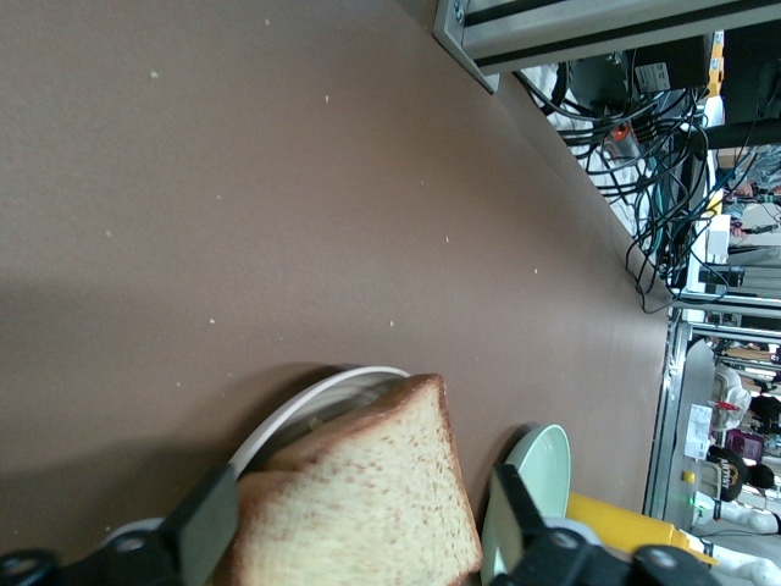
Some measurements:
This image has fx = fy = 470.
> For the fingertips, which is closer: the bread or the plate at pixel (345, 391)?
The bread.
